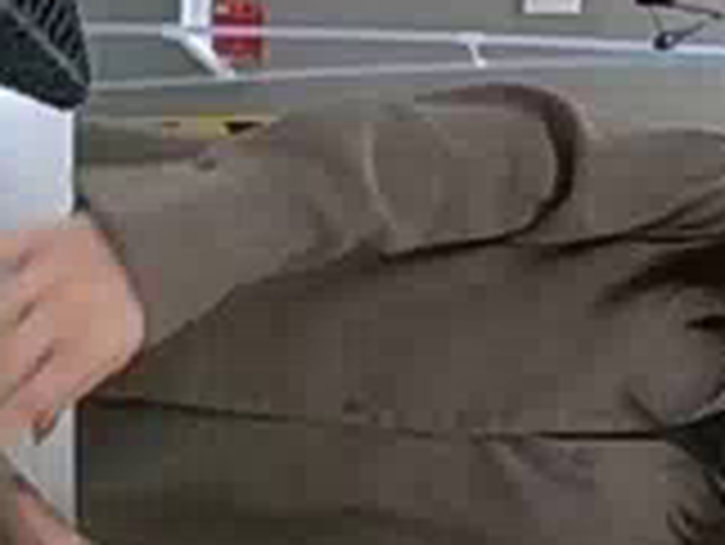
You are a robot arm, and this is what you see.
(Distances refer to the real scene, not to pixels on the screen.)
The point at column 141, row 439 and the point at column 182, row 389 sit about 5.0 centimetres from each other.
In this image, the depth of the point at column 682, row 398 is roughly 61.9 centimetres.
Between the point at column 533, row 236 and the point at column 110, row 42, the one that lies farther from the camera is the point at column 110, row 42.
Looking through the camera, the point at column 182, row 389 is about 69.5 centimetres away.
